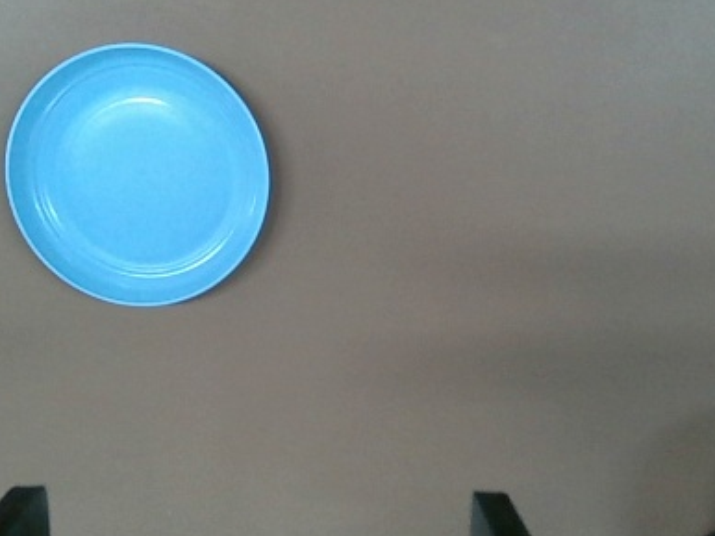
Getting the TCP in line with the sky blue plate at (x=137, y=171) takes 12.1 cm left and 7.3 cm up.
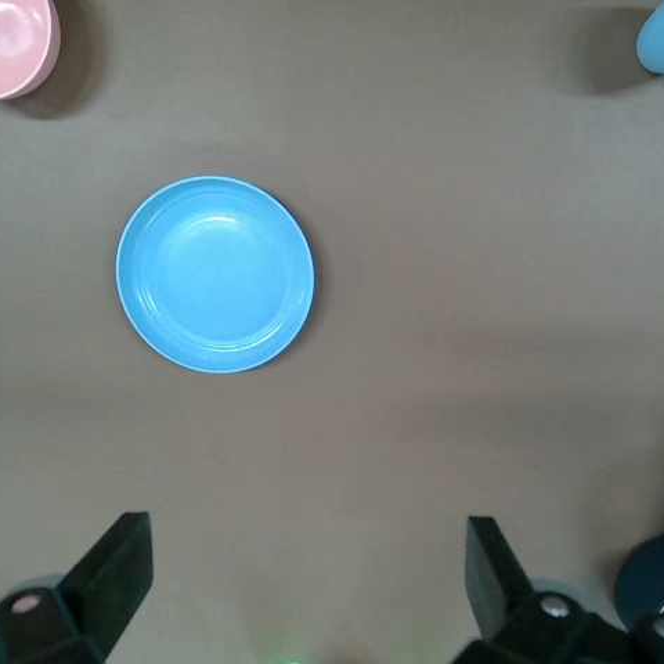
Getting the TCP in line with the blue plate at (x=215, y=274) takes 12.3 cm left and 7.6 cm up.
